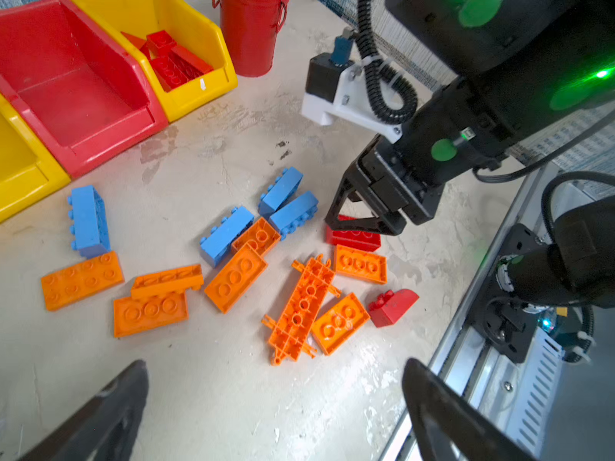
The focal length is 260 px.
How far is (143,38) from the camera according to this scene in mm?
363

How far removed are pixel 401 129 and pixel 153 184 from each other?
0.271 metres

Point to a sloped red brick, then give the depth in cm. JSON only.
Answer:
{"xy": [393, 307], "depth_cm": 29.1}

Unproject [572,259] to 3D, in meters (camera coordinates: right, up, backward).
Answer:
(0.257, -0.026, -0.293)

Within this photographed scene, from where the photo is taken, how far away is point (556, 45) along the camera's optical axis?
0.468ft

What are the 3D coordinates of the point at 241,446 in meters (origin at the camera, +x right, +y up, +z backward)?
(-0.059, -0.177, -0.227)

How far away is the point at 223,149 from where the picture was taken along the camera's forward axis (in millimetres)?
341

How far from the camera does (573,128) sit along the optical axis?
1.692 ft

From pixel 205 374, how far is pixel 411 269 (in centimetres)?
27.1

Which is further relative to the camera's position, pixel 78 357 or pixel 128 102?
pixel 128 102

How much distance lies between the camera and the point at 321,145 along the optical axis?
0.400m

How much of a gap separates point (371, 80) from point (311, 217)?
0.164 meters

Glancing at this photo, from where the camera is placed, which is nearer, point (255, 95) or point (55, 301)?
point (55, 301)

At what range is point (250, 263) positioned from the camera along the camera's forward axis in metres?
0.263

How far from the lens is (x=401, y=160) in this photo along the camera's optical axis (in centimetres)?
21.0

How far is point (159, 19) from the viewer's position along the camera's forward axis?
14.01 inches

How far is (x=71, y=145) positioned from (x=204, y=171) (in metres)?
0.137
